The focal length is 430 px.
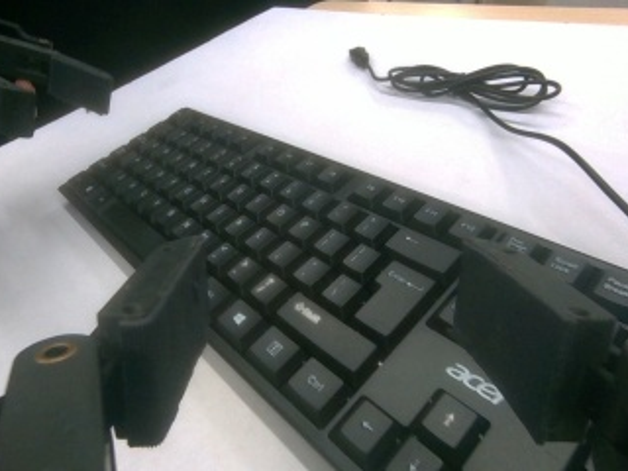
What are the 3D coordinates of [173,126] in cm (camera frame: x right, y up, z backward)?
(-11.6, 9.0, -34.6)

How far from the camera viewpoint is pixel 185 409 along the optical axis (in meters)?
0.181

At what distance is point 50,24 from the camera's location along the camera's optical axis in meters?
0.471

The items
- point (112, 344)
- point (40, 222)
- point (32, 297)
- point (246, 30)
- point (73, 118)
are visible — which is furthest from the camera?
point (246, 30)

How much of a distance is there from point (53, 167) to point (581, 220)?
1.345 ft

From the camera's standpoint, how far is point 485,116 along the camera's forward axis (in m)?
0.300

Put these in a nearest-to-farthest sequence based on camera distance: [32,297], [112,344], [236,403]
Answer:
[112,344], [236,403], [32,297]

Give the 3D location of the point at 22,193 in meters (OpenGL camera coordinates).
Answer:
(-0.253, 0.037, -0.356)

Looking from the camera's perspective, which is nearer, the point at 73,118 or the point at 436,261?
the point at 436,261

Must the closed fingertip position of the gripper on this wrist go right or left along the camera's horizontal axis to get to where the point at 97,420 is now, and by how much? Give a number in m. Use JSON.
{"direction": "left", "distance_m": 0.030}

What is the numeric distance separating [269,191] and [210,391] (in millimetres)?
117

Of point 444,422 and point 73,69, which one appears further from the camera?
point 73,69

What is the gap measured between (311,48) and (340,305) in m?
0.371

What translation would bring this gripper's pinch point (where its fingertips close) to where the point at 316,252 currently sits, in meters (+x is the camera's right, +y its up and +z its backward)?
(-0.002, -0.002, -0.095)

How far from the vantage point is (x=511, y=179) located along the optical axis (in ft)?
0.813

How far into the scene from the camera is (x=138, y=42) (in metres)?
0.548

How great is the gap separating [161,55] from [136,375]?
0.605 metres

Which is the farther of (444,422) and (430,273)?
(430,273)

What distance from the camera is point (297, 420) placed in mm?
153

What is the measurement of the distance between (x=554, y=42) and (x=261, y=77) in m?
0.263

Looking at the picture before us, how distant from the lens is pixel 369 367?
0.162 m

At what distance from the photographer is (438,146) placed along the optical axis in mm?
286

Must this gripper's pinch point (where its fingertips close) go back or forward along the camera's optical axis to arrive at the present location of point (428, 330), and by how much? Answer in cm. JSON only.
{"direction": "forward", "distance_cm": 5.5}

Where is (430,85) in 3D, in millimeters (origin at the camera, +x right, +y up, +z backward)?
(88, 114, -328)

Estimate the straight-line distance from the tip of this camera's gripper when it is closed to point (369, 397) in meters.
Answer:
0.068

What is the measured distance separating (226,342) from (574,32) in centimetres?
38.5

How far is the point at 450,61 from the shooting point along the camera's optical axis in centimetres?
37.4
